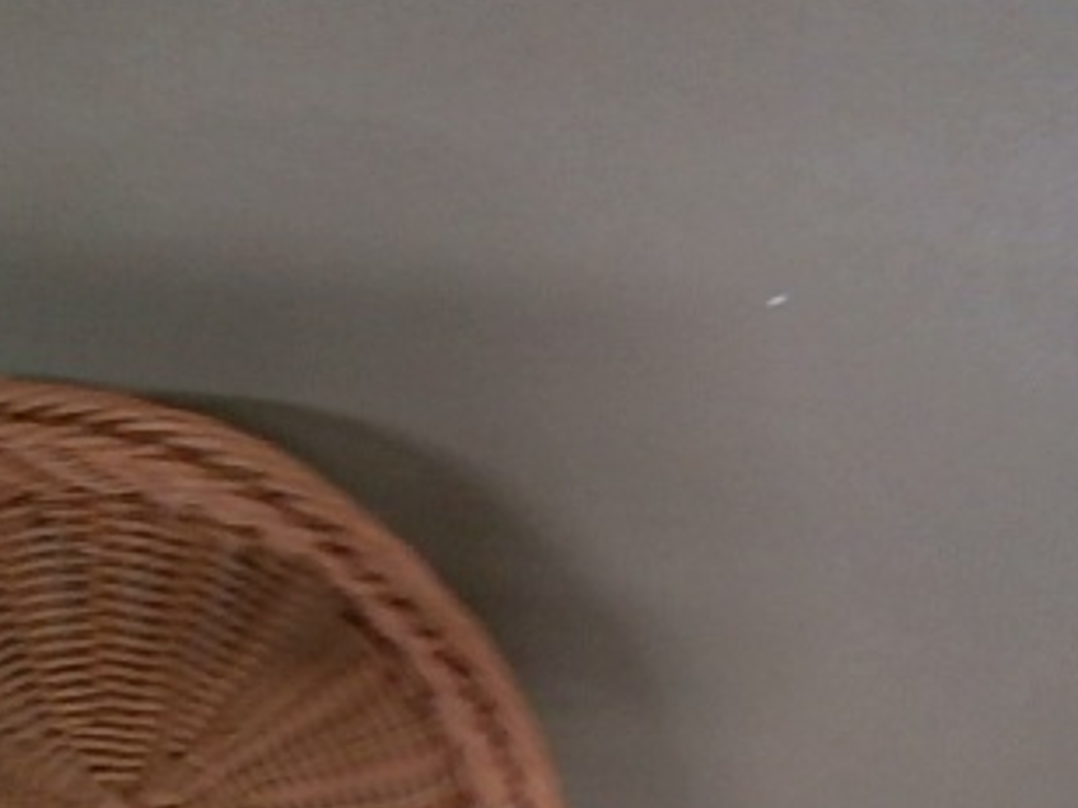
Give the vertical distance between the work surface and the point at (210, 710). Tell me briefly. It's 15 millimeters up.
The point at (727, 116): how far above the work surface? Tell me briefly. Its height is 0 millimeters.
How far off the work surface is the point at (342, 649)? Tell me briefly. Its height is 16 millimeters.
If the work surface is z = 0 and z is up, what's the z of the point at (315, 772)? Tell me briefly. Its height is 16 millimeters.
